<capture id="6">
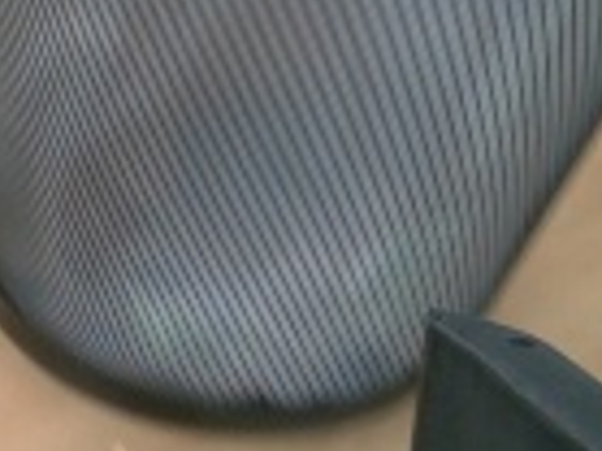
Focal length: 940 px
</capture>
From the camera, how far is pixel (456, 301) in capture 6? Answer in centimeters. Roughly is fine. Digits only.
30
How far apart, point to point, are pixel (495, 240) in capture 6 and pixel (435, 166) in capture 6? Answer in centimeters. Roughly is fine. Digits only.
4
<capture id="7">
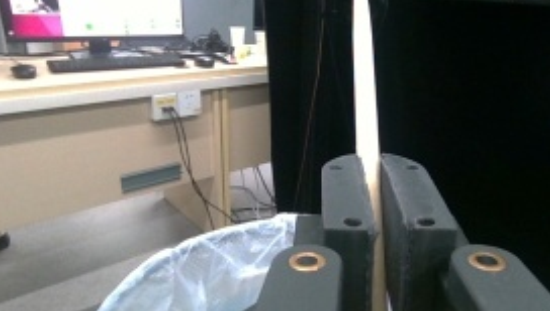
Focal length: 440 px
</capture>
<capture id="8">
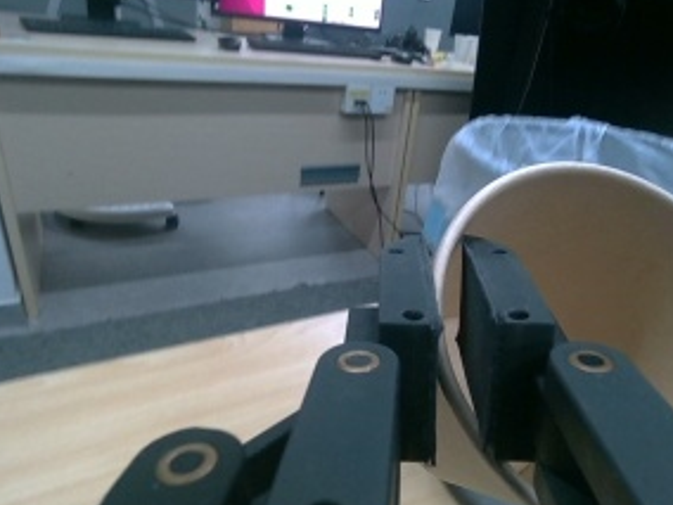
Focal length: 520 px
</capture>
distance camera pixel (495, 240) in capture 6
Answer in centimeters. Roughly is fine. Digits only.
28
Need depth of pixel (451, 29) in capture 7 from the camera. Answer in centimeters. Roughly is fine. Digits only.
114
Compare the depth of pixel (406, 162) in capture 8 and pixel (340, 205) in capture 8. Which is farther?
pixel (340, 205) in capture 8
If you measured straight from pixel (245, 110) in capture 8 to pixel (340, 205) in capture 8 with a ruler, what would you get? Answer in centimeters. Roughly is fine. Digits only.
89
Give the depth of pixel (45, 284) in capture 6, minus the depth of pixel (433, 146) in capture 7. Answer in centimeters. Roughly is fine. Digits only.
-98
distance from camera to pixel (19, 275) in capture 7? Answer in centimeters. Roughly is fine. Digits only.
170
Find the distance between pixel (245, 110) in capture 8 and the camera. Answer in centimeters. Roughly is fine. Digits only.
151
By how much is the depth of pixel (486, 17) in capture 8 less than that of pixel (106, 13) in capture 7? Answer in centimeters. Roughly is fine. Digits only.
29
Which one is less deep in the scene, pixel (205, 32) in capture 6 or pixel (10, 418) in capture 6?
pixel (205, 32) in capture 6
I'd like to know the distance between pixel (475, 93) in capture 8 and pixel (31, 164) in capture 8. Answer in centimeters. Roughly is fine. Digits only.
122
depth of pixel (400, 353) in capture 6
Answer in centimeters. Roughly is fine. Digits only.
30
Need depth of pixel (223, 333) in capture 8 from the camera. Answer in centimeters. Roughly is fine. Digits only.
154
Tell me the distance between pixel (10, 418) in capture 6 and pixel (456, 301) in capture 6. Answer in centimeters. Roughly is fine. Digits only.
14
